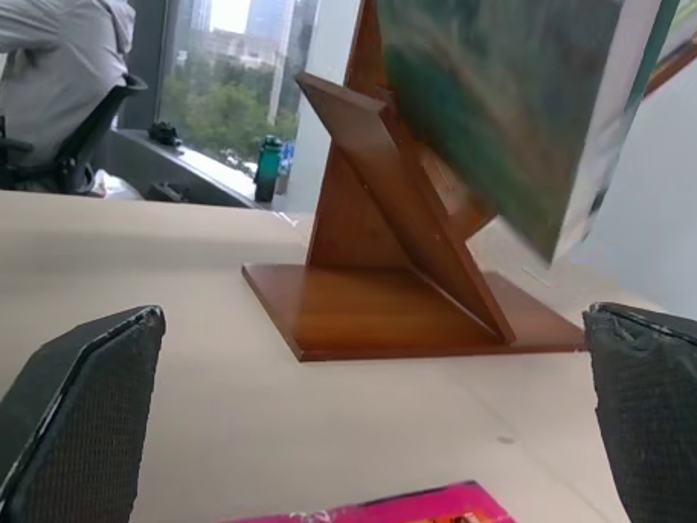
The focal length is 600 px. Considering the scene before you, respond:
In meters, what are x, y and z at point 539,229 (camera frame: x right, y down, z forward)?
(0.110, -0.018, 0.353)

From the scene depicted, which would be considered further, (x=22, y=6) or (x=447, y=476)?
(x=22, y=6)

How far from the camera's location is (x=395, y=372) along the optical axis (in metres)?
0.419

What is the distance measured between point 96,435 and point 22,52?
55.50 inches

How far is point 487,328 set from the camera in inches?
19.52

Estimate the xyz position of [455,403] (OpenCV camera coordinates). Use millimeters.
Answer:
(69, 91, 390)

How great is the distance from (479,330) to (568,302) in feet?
0.610

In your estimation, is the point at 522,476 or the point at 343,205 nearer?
the point at 522,476

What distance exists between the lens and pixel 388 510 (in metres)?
0.255

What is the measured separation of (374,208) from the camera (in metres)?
0.566

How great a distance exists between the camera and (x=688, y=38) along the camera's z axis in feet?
1.432

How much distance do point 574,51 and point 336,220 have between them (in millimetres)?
336

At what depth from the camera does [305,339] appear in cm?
42.7

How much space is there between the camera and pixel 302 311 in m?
0.469

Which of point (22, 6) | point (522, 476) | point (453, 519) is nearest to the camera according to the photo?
point (453, 519)

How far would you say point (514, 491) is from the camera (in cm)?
31.4

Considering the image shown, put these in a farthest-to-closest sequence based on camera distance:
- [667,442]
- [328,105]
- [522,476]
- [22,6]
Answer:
[22,6], [328,105], [522,476], [667,442]

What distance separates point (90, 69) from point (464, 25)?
48.19 inches

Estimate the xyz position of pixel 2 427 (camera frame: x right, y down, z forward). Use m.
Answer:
(-0.037, 0.018, 0.063)

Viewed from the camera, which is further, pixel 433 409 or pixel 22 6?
pixel 22 6

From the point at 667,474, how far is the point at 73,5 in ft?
4.837

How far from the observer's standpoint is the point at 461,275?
1.539ft

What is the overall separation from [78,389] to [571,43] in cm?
23.2
